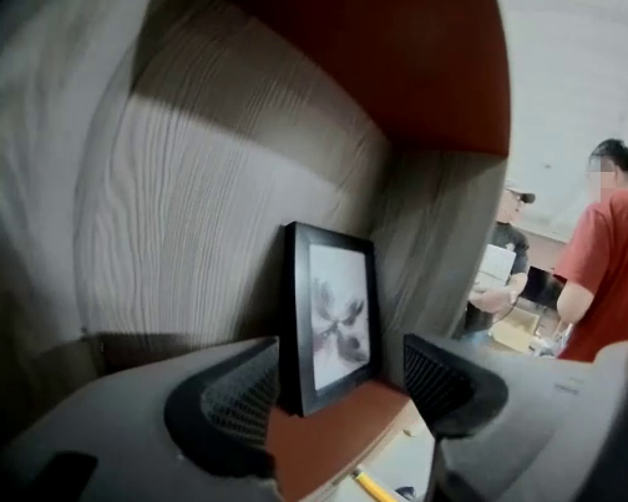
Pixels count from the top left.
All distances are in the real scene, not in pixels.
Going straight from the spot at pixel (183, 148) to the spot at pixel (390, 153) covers 20.2 cm.
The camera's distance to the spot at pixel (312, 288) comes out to 15.1 cm.
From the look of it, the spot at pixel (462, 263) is 13.7 cm from the camera.
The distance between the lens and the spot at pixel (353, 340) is 17.3 cm.
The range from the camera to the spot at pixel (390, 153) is 19.5 cm.
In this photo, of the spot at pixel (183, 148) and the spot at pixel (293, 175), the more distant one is the spot at pixel (293, 175).
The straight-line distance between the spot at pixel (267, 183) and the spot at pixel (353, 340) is 16.0 cm.
